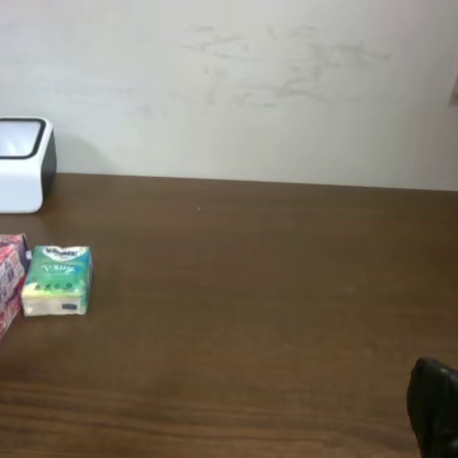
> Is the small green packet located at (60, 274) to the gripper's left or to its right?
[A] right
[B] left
[B]
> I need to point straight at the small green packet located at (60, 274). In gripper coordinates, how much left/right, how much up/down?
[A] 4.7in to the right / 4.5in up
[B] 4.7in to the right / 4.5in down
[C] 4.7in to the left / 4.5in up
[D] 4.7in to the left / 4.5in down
[D]
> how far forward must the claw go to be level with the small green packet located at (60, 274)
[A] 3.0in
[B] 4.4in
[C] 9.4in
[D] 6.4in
[C]
